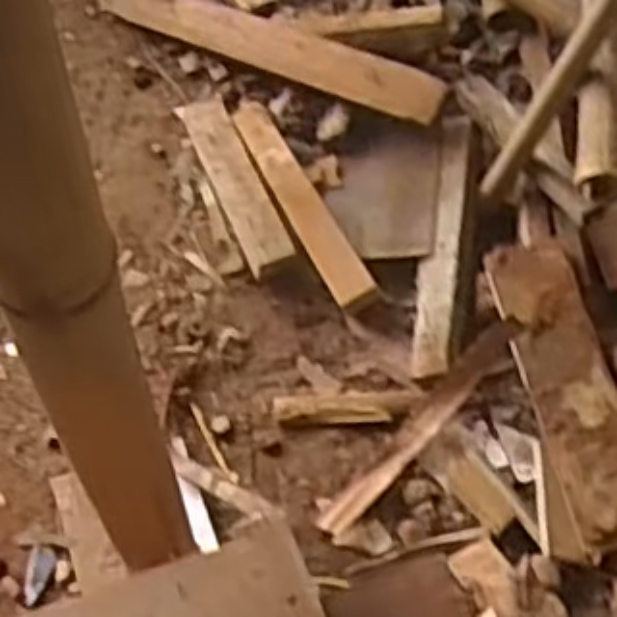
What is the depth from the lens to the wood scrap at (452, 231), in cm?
148.7
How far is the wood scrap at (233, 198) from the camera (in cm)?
158.6
